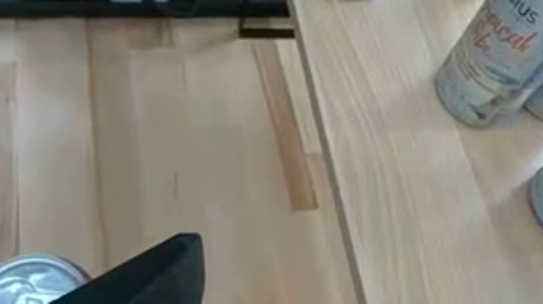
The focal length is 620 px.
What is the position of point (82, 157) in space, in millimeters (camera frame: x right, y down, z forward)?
(-140, 4, 487)

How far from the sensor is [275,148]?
20.52 inches

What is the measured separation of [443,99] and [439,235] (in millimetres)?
94

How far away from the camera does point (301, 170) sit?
51.5 centimetres

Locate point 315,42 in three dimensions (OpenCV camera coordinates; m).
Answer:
(0.029, -0.070, 0.396)

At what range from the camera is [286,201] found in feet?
1.635

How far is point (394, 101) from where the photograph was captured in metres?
0.383

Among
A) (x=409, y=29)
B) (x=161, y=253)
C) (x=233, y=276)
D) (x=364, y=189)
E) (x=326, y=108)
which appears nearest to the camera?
(x=161, y=253)

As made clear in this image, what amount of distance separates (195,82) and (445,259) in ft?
0.942

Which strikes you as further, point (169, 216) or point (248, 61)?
point (248, 61)

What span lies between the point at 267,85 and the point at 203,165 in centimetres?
10.0

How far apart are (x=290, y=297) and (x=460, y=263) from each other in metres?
0.161

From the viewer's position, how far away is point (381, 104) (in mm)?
380

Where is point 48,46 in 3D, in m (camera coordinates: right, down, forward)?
(-0.180, -0.087, 0.531)

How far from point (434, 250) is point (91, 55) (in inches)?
13.32

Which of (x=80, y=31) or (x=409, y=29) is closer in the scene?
(x=409, y=29)

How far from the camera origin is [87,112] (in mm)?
508

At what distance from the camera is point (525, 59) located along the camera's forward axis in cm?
32.2

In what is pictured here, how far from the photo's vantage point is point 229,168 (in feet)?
1.655

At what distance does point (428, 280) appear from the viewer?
0.325 m

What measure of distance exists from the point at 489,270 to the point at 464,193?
4.9 cm

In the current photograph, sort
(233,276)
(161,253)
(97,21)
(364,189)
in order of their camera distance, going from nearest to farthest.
(161,253)
(364,189)
(233,276)
(97,21)

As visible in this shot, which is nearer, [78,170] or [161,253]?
[161,253]
